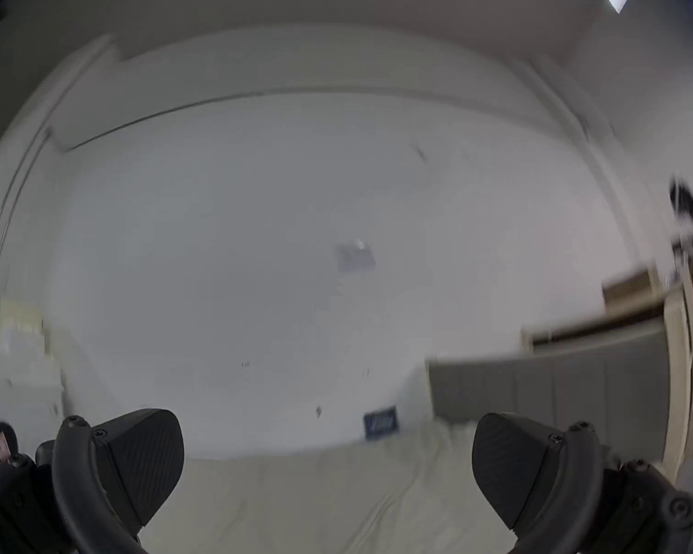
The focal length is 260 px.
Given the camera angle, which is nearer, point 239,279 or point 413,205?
point 239,279

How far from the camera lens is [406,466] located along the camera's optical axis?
2.474 feet

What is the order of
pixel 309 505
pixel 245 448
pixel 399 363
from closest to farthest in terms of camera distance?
pixel 309 505
pixel 245 448
pixel 399 363

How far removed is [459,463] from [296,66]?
301.0 centimetres

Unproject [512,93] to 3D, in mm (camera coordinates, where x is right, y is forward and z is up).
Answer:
(2356, 2574, 2572)

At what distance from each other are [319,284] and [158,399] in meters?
1.107

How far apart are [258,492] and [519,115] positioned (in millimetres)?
4669

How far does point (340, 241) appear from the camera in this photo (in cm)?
153.6

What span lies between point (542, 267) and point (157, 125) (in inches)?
141.92

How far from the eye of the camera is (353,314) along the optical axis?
139.1cm

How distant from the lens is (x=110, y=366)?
1016 millimetres

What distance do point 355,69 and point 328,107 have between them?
61.0cm

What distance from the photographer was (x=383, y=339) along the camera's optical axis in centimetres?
136.9

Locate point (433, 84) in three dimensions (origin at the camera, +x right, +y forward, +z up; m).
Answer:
(1.006, 2.310, 2.166)

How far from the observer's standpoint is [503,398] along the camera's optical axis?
0.680 m

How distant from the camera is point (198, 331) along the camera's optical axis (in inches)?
47.49

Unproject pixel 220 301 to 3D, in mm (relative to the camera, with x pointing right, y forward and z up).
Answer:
(-676, 1286, -126)

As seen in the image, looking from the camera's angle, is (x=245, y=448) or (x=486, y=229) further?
(x=486, y=229)

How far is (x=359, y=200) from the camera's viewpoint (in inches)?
65.82

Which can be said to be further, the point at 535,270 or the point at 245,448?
the point at 535,270

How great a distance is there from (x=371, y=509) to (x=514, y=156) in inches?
126.75

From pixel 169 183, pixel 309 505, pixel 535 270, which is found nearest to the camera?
pixel 309 505

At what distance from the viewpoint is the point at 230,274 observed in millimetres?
1347
